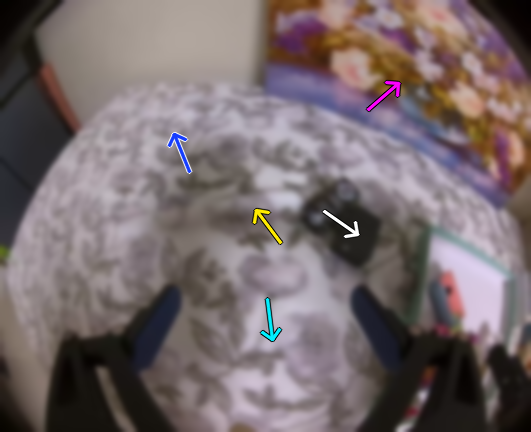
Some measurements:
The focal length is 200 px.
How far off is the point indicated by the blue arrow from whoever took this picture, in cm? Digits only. 29.2
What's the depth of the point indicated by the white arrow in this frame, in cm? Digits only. 18.6
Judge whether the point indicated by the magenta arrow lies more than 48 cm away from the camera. No.
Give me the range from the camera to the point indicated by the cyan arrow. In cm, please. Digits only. 17.3
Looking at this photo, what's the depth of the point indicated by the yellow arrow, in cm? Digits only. 22.8
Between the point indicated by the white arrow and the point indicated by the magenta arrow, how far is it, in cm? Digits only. 26.6
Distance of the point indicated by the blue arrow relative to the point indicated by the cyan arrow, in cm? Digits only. 32.9
